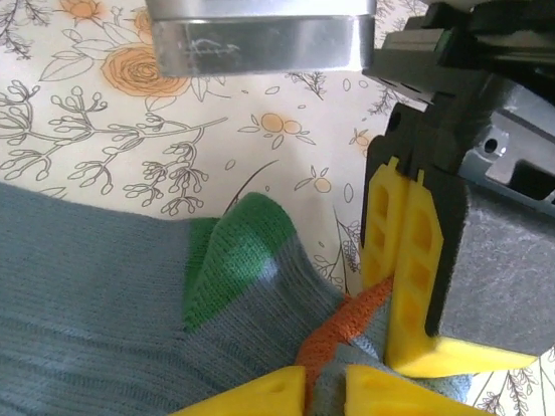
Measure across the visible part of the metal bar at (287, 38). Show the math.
Actual size ≈ 3.6 cm
Edges: (153, 38), (372, 38)
Apparent size = 372 - 153 = 219 px
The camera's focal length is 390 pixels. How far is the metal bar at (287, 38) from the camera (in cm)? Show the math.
Distance = focal length · actual size / apparent size = 390 · 3.6 / 219 = 6.4 cm
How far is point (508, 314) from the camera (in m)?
0.093
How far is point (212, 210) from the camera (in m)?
0.157
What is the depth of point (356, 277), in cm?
15.8
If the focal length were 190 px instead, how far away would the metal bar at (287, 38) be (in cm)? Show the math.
Distance = focal length · actual size / apparent size = 190 · 3.6 / 219 = 3.1 cm
